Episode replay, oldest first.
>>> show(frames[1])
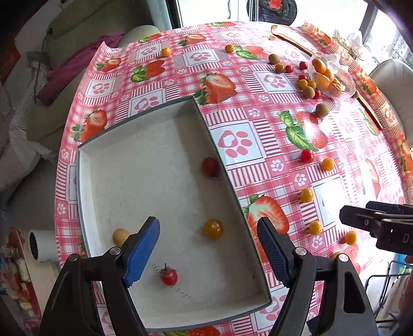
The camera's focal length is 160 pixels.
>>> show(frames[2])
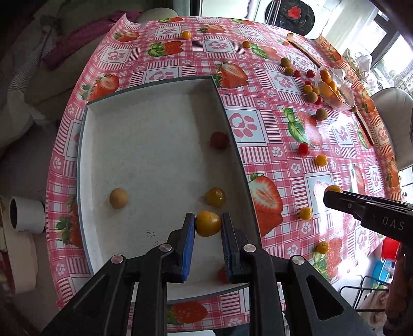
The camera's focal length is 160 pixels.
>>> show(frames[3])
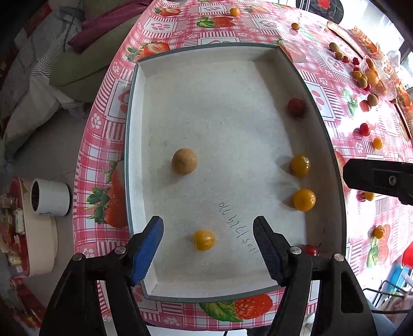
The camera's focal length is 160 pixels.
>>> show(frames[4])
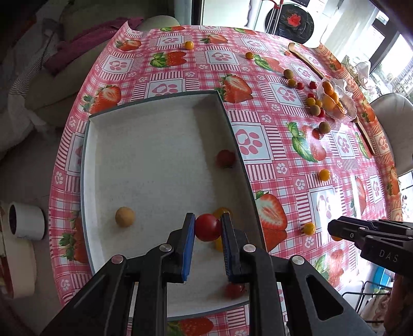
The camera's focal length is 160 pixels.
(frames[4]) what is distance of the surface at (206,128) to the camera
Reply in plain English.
Its depth is about 23.5 centimetres.

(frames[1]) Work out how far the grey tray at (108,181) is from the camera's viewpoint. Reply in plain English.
It's roughly 21.3 centimetres from the lens.

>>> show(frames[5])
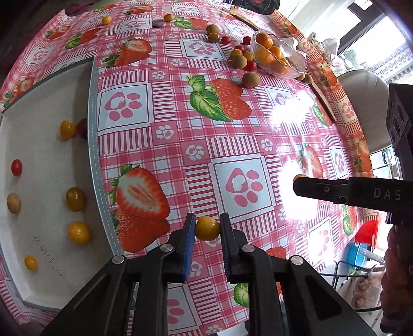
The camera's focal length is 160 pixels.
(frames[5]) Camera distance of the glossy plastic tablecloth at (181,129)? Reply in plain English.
17.5 centimetres, roughly.

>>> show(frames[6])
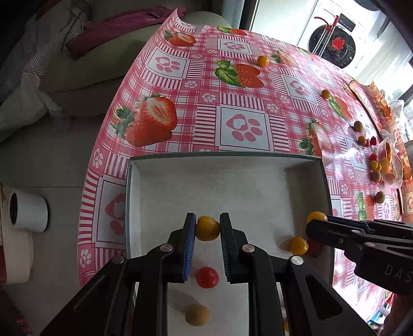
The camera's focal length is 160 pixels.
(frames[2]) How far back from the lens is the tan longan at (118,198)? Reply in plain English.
Estimated at 16.6 centimetres.

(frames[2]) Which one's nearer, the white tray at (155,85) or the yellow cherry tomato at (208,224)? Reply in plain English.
The yellow cherry tomato is closest.

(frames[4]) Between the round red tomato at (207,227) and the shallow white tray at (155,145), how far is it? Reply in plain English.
Roughly 15.3 centimetres.

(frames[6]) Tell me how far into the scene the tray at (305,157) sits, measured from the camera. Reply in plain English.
15.8 centimetres or so.

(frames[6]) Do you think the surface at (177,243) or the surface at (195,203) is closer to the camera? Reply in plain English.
the surface at (177,243)

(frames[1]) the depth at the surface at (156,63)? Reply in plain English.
Maybe 30.1 centimetres.

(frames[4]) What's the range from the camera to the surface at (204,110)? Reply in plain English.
About 24.5 centimetres.

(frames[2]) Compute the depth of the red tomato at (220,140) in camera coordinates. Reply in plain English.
Roughly 20.4 centimetres from the viewpoint.

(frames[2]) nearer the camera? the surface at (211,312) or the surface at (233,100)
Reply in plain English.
The surface at (211,312) is in front.

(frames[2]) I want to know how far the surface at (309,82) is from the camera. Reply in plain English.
26.6 centimetres.

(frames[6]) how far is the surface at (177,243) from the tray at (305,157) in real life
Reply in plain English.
Looks like 15.9 centimetres.

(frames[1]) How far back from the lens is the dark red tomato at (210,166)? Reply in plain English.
The depth is 19.4 centimetres.

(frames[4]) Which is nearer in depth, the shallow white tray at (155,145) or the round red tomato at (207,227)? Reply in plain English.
The round red tomato is closer.

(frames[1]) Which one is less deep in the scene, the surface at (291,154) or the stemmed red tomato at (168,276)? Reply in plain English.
Going with the stemmed red tomato at (168,276).

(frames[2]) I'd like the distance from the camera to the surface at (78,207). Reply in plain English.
I'd estimate 14.7 centimetres.

